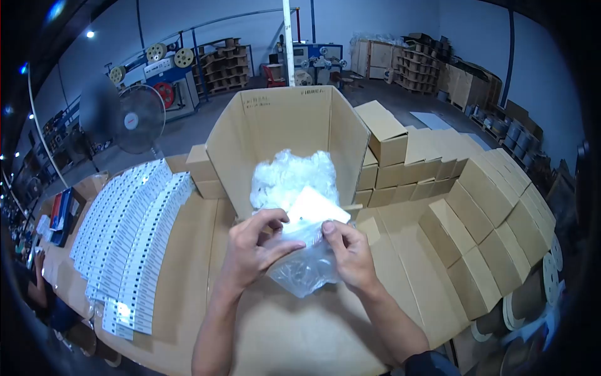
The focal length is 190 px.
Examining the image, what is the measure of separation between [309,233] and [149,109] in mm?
1221

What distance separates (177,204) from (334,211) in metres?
0.669

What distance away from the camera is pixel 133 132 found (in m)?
0.842

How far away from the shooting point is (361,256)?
9.59 inches

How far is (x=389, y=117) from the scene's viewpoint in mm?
490

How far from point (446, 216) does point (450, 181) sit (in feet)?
0.752

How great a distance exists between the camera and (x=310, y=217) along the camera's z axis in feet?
0.972

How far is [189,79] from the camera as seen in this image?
3736 millimetres

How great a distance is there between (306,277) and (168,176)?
72.1 centimetres

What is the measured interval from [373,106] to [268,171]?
415 mm

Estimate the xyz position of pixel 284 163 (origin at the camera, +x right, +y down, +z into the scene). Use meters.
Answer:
(-0.040, -0.084, 0.659)

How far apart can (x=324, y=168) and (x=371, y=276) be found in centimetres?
45.3

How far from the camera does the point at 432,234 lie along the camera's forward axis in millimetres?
516

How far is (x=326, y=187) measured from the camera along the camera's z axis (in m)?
0.637

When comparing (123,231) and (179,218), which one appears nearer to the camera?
(123,231)

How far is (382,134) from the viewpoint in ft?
1.516

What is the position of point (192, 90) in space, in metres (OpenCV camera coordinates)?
(-2.591, -2.439, 3.878)

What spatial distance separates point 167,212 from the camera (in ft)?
2.008

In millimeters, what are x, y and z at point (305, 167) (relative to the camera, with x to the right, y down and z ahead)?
(33, -75, 688)
